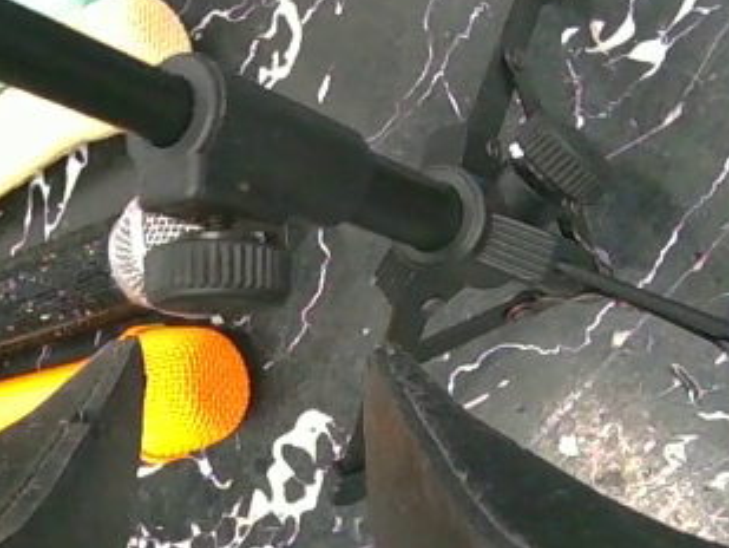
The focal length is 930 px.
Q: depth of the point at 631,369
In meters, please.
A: Approximately 0.280 meters
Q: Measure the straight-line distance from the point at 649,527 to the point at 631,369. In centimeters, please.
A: Approximately 20.7 centimeters
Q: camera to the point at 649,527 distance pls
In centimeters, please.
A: Approximately 8.0 centimeters
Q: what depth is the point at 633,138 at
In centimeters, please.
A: Approximately 27.7 centimeters
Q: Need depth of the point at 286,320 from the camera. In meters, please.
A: Approximately 0.335 meters
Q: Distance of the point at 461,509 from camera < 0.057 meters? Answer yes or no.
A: No
